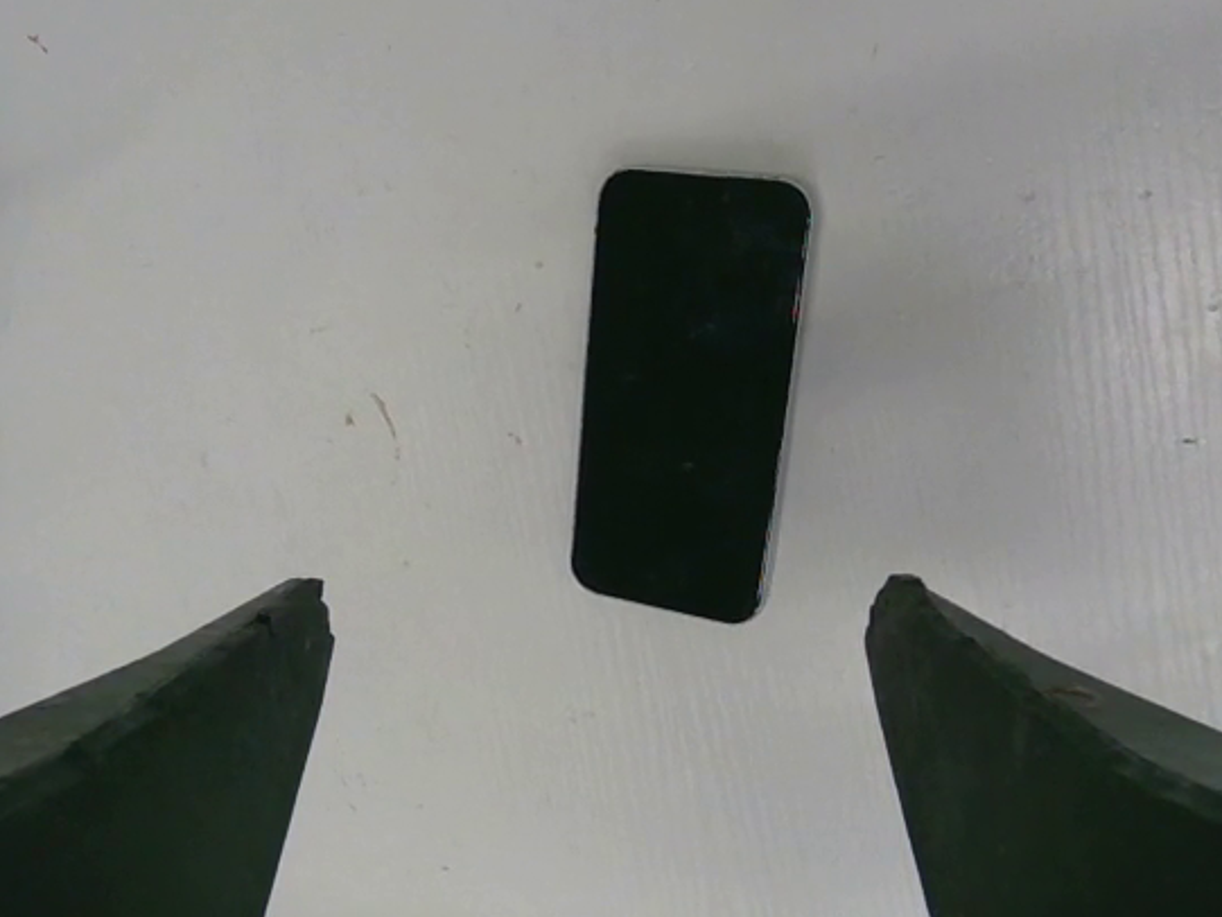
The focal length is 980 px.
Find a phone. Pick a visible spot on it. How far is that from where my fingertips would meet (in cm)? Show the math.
Where the fingertips would meet: at (602, 592), depth ≈ 14.9 cm
Phone: at (699, 231), depth ≈ 30.5 cm
Ahead = object depth - fingertip depth = 30.5 - 14.9 = 15.6 cm
Right of the fingertips ≈ 2.9 cm
Down from the fingertips ≈ -9.4 cm
Straight-line distance = sqrt(ahead^2 + right^2 + down^2) = sqrt(15.6^2 + 2.9^2 + (-9.4)^2) = 18.4 cm
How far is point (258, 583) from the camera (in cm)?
41.3
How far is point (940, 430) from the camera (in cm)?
29.8
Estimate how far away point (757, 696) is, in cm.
33.9
